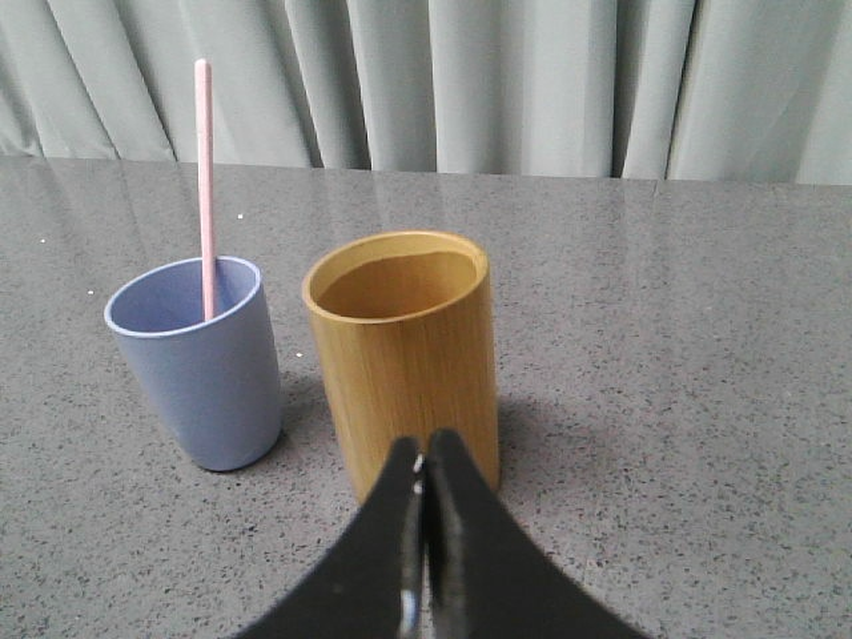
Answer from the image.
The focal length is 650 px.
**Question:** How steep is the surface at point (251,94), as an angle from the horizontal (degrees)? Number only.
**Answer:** 88

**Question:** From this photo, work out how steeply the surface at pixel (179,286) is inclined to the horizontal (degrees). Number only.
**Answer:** 81

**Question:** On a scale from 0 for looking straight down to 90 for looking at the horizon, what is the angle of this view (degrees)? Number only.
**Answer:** 57

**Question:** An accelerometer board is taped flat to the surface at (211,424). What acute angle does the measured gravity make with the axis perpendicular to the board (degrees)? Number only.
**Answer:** 82

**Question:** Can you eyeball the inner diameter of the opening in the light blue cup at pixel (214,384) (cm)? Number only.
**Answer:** 7.4

